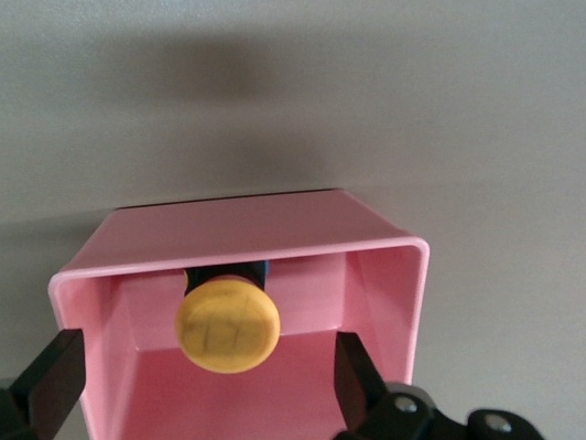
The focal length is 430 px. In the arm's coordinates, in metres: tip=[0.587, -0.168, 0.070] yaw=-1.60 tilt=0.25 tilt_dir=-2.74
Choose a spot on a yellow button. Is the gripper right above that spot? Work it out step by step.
Yellow button: pixel (228, 322)
Spot straight below the gripper: (213, 342)
Offset right in the image ≈ 0.006 m
Offset up in the image ≈ 0.015 m
Image right, in the arm's axes = (cos(yaw), sin(yaw)) = (cos(-1.60), sin(-1.60)) = (-0.029, -1.000)
Image up, in the arm's axes = (-sin(yaw), cos(yaw)) = (1.000, -0.029)
Move = offset right * image right + offset up * image up = 0.006 * (-0.029, -1.000) + 0.015 * (1.000, -0.029) = (0.015, -0.006) m
Goal = tip + move = (0.587, -0.168) + (0.015, -0.006) = (0.602, -0.174) m
Distance to move = sqrt(0.015^2 + (-0.006)^2) = 0.016 m
Lined up (within 0.02 m)? 0.016 < 0.02, so yes
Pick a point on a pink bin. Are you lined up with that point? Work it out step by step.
Pink bin: pixel (347, 270)
Spot straight below the gripper: (213, 342)
Offset right in the image ≈ 0.080 m
Offset up in the image ≈ -0.016 m, ignoring height (the point only appears above the landing spot because of the viewpoint)
Image right, in the arm's axes = (cos(yaw), sin(yaw)) = (cos(-1.60), sin(-1.60)) = (-0.029, -1.000)
Image up, in the arm's axes = (-sin(yaw), cos(yaw)) = (1.000, -0.029)
Move = offset right * image right + offset up * image up = 0.080 * (-0.029, -1.000) + (-0.016) * (1.000, -0.029) = (-0.018, -0.080) m
Goal = tip + move = (0.587, -0.168) + (-0.018, -0.080) = (0.569, -0.248) m
Distance to move = sqrt((-0.018)^2 + (-0.080)^2) = 0.082 m
Lined up (within 0.02 m)? 0.082 >= 0.02, so no
